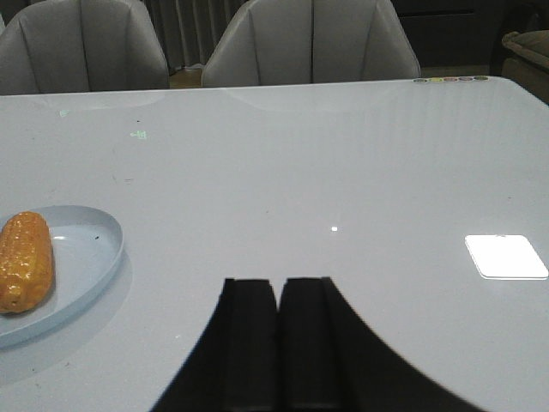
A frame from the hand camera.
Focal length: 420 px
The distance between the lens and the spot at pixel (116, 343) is 0.318 metres.
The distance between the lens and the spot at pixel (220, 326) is 0.092 metres.
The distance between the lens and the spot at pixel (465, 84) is 0.787 metres.
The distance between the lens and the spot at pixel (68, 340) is 0.324 metres.
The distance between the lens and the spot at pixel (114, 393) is 0.282 metres.
